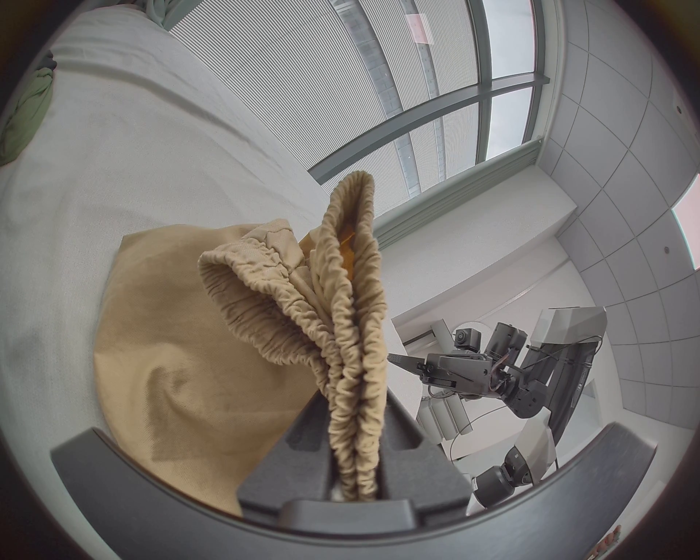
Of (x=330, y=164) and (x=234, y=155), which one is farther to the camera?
(x=330, y=164)

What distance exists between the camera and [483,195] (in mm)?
1827

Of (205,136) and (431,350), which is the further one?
(431,350)

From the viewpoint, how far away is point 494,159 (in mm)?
1473

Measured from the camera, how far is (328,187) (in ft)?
4.453

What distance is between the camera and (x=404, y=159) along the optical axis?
1380 millimetres

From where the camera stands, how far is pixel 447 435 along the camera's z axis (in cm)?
164.8

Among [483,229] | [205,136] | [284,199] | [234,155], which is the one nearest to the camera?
[205,136]

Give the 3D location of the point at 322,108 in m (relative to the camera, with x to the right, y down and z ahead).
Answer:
(-0.171, -1.076, 0.917)

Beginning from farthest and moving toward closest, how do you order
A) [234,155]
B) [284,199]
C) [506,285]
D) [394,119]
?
[506,285]
[394,119]
[284,199]
[234,155]

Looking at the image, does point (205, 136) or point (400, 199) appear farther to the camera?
point (400, 199)

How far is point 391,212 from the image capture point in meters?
1.779

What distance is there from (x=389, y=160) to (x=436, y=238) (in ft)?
3.383

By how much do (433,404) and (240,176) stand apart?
8.343 ft

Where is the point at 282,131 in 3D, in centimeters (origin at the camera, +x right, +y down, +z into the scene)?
(-42.2, -93.9, 95.8)

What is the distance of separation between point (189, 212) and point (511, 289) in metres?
3.042

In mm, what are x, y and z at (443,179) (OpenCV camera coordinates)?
(990, -1065, 1720)

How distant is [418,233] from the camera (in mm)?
2068

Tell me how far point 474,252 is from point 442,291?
556 millimetres

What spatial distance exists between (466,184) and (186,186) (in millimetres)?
2211

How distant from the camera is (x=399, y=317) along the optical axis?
2.092m

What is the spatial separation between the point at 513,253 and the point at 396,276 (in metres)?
1.392

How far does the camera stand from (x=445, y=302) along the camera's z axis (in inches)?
90.57
